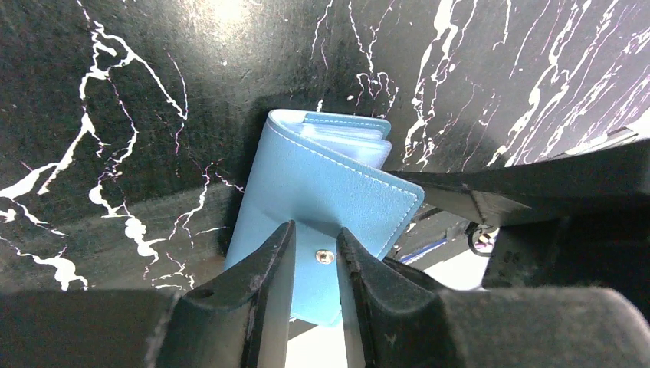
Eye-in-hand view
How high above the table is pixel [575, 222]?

roughly 10.1 centimetres

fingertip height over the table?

roughly 4.2 centimetres

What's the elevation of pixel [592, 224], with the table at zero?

roughly 10.6 centimetres

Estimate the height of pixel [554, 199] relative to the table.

roughly 9.2 centimetres

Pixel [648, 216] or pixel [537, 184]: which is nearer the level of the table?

pixel [537, 184]

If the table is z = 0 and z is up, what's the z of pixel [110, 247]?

roughly 0.0 centimetres

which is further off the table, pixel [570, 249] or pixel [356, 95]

pixel [570, 249]

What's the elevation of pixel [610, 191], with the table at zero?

roughly 10.4 centimetres

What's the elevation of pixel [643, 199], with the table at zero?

roughly 11.2 centimetres

